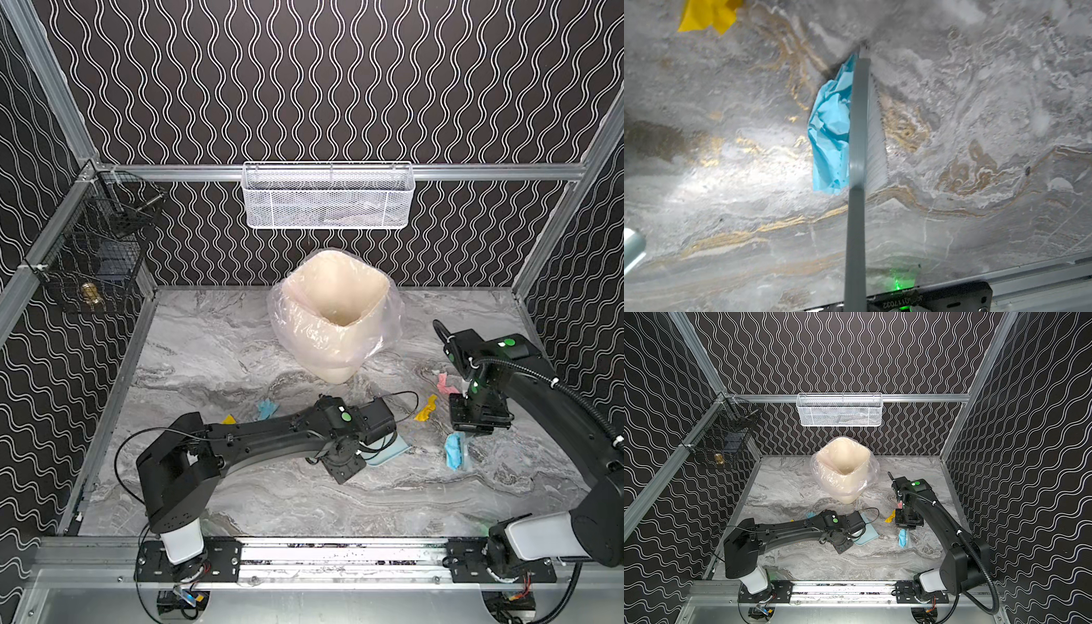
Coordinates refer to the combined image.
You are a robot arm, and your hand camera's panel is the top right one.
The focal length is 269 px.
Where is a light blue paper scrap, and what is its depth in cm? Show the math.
Position in the image: (830, 131)
Edges: (825, 192), (833, 78)
Apparent size = sqrt((833 - 825)^2 + (192 - 78)^2) = 114 px
Physical size ≈ 8.1 cm
Distance from the camera = focal length * physical size / apparent size = 269 * 8.1 / 114 = 19.1 cm
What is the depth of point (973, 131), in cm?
21.6
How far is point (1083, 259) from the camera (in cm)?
30.7
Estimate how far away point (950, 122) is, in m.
0.210
